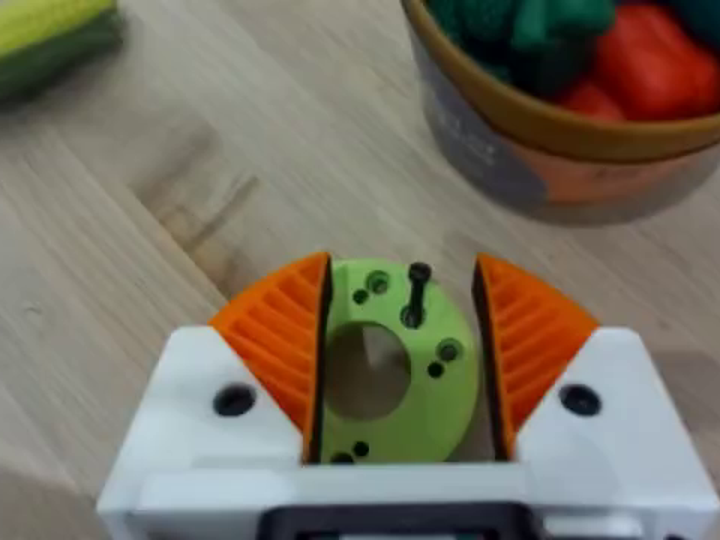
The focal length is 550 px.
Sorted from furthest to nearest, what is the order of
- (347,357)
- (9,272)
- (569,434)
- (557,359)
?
1. (9,272)
2. (347,357)
3. (557,359)
4. (569,434)

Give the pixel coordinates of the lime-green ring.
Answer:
(432, 405)

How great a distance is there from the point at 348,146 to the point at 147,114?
0.10 m

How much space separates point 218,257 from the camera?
0.799ft

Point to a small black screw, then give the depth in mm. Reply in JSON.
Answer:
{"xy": [417, 293], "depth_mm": 204}

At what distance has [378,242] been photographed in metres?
0.24

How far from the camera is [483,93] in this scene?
152mm

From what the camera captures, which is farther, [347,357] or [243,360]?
[347,357]

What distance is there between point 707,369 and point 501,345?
11.5cm

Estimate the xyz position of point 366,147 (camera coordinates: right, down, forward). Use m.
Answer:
(0.003, -0.056, 0.250)

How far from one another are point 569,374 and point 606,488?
0.04 m

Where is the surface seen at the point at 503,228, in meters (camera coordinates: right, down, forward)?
(0.062, -0.018, 0.235)

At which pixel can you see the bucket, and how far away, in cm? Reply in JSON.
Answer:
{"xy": [582, 137], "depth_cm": 14.7}

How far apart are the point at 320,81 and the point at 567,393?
0.609ft

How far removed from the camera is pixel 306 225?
243 millimetres

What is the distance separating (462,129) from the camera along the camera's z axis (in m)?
0.19

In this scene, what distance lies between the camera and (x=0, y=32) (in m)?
0.24

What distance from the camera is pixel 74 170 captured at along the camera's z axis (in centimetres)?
25.9

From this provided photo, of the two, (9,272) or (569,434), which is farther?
(9,272)

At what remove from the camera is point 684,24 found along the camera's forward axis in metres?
0.19
